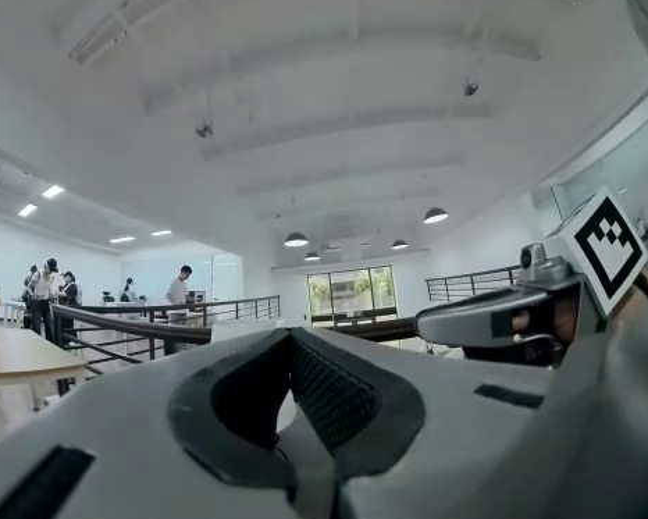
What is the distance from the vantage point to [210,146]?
297.8 cm

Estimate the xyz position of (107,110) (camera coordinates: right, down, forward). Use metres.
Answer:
(-2.567, -1.748, 1.292)

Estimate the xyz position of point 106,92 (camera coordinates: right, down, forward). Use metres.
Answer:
(-2.605, -1.994, 1.190)

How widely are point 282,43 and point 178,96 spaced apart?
1.540m

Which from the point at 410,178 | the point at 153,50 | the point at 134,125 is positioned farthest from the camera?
the point at 410,178

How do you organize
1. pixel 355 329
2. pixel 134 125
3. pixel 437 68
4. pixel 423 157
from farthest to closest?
pixel 423 157 > pixel 437 68 > pixel 134 125 > pixel 355 329

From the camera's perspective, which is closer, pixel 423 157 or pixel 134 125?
pixel 134 125

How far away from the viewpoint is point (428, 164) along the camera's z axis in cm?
451.6

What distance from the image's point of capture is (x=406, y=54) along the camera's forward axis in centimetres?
191.6

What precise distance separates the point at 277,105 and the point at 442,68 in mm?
2504

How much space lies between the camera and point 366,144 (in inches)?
146.21

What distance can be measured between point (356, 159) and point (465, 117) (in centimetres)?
229.8

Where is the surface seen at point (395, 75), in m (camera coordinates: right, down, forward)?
(1.129, -2.483, 2.266)

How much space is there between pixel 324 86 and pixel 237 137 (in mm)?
1670

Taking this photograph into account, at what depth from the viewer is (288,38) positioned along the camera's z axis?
5.046 feet

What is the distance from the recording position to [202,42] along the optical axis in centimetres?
126.8

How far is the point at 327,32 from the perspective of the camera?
61.21 inches

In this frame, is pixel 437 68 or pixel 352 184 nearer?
pixel 437 68

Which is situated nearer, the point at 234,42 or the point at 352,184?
the point at 234,42

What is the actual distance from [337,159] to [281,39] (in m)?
2.613

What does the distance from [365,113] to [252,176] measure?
2.601 metres

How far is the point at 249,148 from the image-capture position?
126.41 inches

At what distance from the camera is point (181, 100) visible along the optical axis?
189.2 cm
